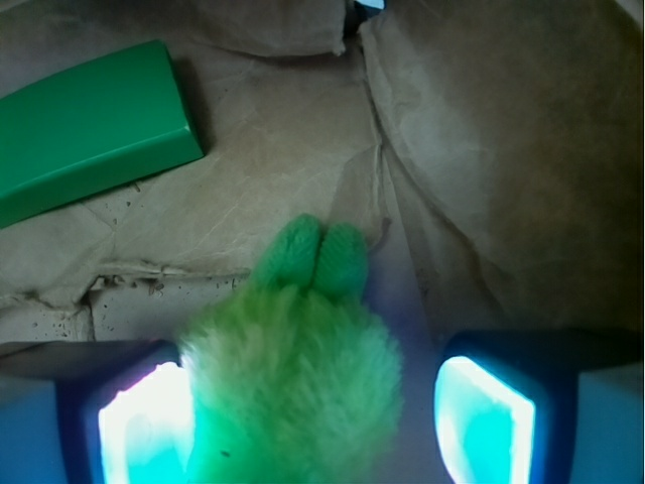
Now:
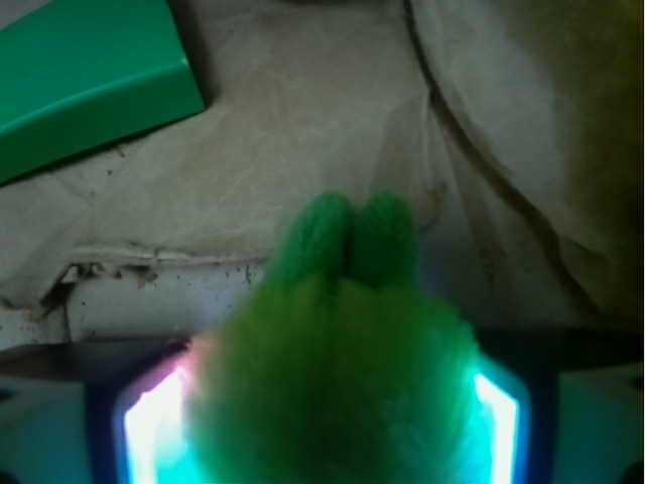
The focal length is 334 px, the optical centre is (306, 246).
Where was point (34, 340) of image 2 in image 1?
[64, 334]
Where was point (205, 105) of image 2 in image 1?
[203, 153]
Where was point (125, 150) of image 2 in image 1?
[141, 186]
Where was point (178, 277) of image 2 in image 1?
[180, 287]
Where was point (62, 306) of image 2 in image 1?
[89, 307]
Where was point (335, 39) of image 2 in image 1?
[307, 99]
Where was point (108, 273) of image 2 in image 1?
[126, 283]
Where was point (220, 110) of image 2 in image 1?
[215, 157]
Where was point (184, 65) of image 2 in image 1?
[187, 130]
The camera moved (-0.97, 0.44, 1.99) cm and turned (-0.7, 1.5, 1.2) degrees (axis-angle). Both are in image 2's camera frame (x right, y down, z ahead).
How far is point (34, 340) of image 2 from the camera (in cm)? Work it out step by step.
Match in image 1: (64, 334)
Lens distortion: too large to triangulate
Depth by eye ≈ 6.7 cm
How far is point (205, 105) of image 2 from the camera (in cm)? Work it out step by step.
Match in image 1: (203, 153)
Lens distortion: small
With the camera's turn undone = (203, 153) rotated by (0.7, -1.5, -1.2) degrees = (191, 150)
Parallax in y = 150 - 105 = 45 px
Pixels from centre = 150 - 246 = -96 px
Depth = (focal length * move down - pixels from centre * move ahead) / parallax = (334 * 0.44 - (-96) * 1.99) / 45 = (146.96 - (-191.04)) / 45 = 338 / 45 = 7.5 cm
